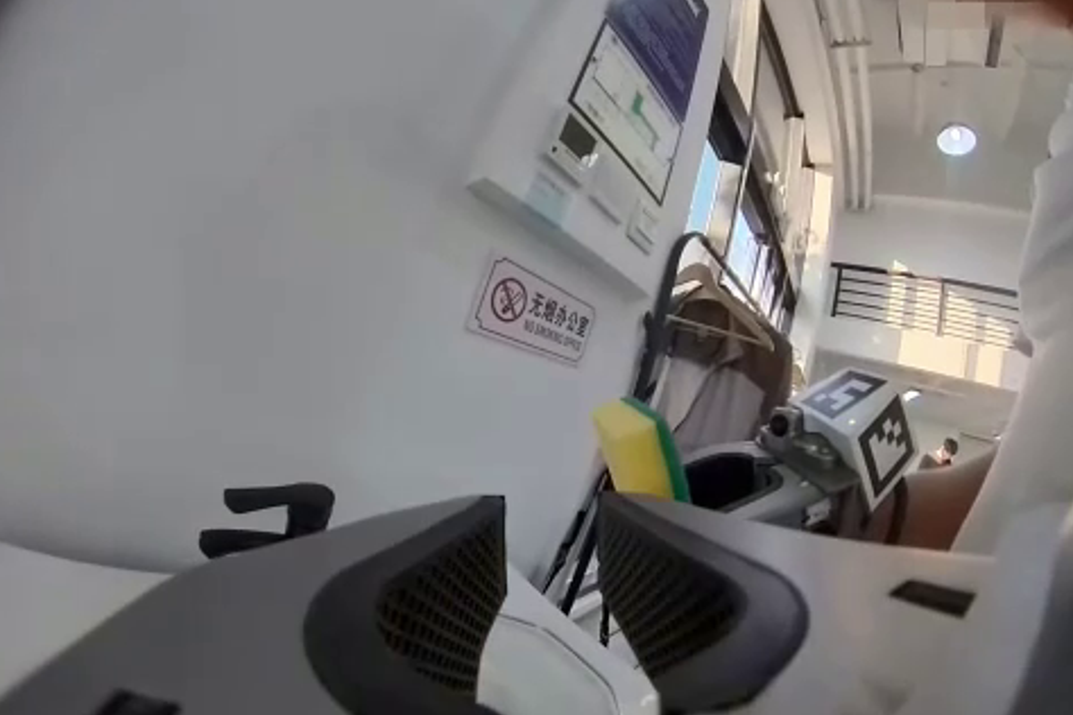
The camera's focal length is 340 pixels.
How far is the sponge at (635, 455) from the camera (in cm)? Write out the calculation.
Real span ≈ 4.0 cm
Endpoints: (607, 466), (674, 442)
Apparent span = √((674 - 607)² + (466 - 442)²) = 71 px
Distance = focal length · real span / apparent span = 340 · 4.0 / 71 = 19.2 cm
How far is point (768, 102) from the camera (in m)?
2.586
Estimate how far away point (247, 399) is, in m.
0.295
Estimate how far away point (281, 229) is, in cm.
29.6
